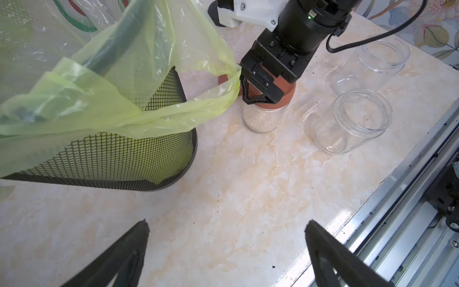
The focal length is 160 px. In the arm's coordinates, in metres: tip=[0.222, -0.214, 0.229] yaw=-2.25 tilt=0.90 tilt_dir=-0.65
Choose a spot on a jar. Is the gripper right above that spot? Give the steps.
Jar: at (351, 130)
Where the gripper would land: (231, 222)
Error right in the picture ≈ 0.193 m
Error up in the picture ≈ 0.125 m
Picture right, in the arm's axes = (cos(yaw), sin(yaw)) = (cos(-2.25), sin(-2.25)) = (-0.628, -0.778)
Picture up, in the arm's axes = (-sin(yaw), cos(yaw)) = (0.778, -0.628)
Move = error right × picture right + error up × picture up = 0.193 × (-0.628, -0.778) + 0.125 × (0.778, -0.628) = (-0.024, -0.229) m
New position = tip + move = (0.222, -0.214) + (-0.024, -0.229) = (0.198, -0.443) m
Distance to move = √((-0.024)² + (-0.229)²) = 0.230 m
Lined up (within 0.02 m)? 0.230 ≥ 0.02, so no
